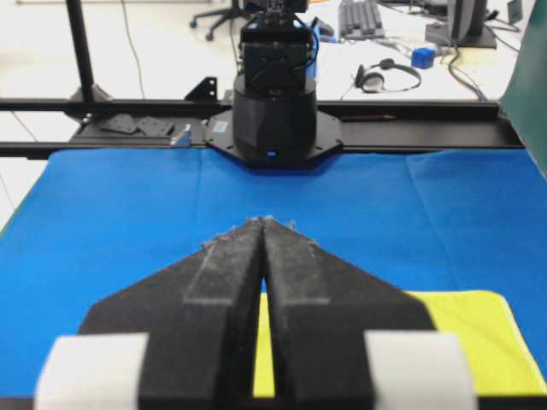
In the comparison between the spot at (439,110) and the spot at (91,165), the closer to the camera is the spot at (91,165).
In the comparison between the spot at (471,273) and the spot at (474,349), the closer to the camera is the spot at (474,349).
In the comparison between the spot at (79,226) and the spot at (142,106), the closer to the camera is the spot at (79,226).
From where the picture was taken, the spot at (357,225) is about 26.2 inches away.
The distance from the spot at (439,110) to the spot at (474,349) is 21.3 inches.
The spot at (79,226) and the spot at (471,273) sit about 17.7 inches from each other.
